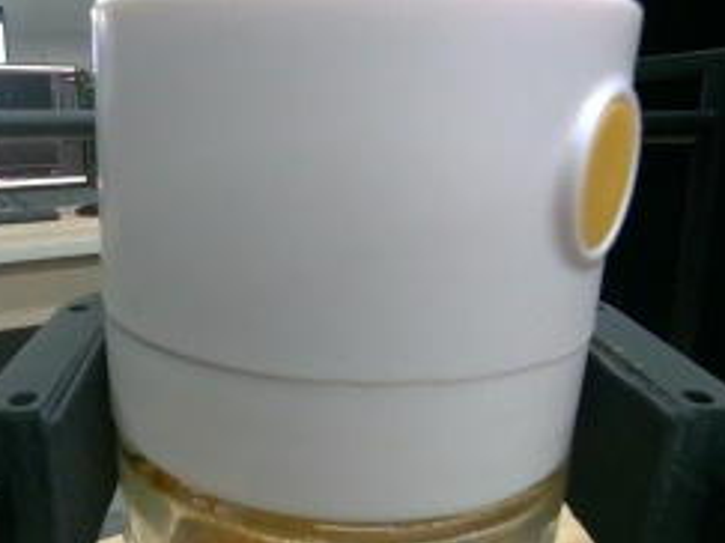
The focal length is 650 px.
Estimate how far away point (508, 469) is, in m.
0.066
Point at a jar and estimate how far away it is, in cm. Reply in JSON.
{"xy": [362, 296], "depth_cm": 5.7}
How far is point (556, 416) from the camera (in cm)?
7.0
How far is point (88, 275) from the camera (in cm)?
153.6
